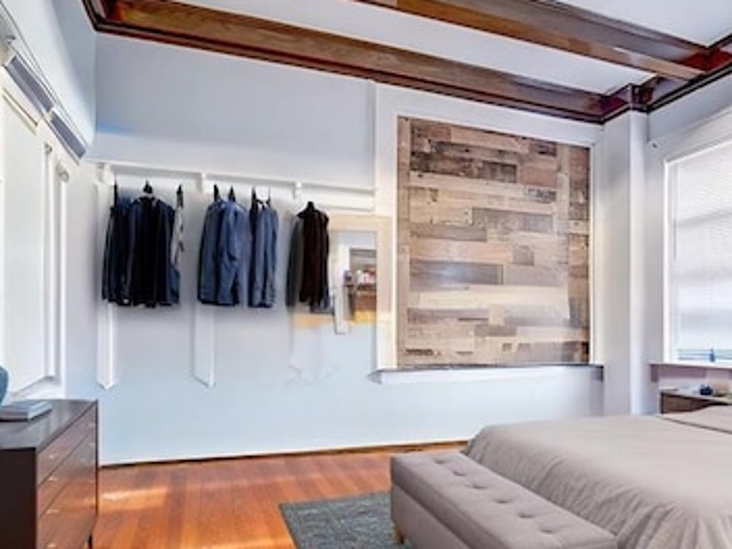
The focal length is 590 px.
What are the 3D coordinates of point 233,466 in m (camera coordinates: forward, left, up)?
(4.50, 0.96, -1.45)

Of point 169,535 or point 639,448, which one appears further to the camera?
point 169,535

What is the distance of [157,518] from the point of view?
3357mm

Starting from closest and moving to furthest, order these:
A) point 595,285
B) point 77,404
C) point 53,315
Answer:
point 77,404 → point 53,315 → point 595,285

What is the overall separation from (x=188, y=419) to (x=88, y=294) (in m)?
1.13

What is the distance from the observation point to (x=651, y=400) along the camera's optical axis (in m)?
5.12

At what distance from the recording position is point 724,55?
445 centimetres

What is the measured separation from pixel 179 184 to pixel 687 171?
4155 millimetres

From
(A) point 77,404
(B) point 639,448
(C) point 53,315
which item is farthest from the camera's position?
(C) point 53,315

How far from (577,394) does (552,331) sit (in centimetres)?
69

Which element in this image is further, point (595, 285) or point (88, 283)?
point (595, 285)

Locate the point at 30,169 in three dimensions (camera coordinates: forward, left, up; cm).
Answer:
(362, 179, 55)

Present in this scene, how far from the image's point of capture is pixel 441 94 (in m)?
5.31

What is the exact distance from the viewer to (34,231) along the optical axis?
369 cm

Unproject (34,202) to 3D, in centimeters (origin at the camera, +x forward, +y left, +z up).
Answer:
(369, 182, 38)

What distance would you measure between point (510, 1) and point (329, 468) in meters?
3.50

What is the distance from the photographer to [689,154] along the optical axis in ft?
15.8

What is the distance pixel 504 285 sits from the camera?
213 inches

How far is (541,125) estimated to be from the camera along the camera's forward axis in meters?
5.64

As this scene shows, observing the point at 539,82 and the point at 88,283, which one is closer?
the point at 88,283

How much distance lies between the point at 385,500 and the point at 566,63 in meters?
3.79

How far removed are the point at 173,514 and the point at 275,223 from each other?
2.26m

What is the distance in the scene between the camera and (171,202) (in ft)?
15.7
